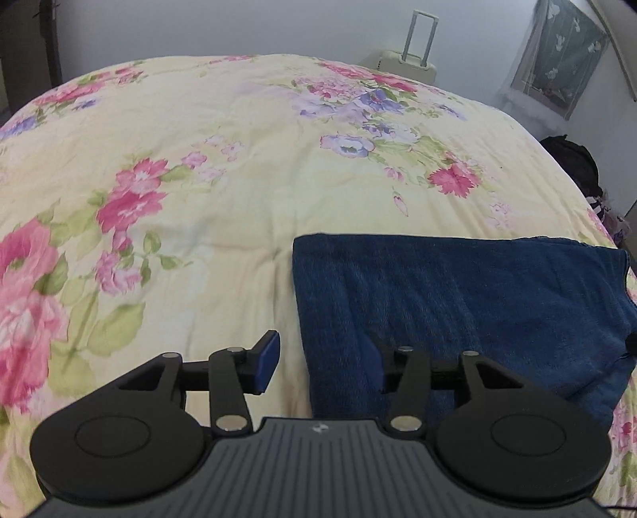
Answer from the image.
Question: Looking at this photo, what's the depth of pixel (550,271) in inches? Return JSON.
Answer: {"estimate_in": 11.0}

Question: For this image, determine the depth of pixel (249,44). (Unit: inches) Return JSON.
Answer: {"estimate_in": 56.9}

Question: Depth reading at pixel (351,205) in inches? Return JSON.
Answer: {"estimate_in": 12.8}

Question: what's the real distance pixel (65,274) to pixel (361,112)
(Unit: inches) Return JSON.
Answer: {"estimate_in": 20.6}

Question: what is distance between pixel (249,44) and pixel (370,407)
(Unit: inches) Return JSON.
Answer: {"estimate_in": 79.0}

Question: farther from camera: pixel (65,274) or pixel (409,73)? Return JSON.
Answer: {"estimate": "pixel (409,73)"}

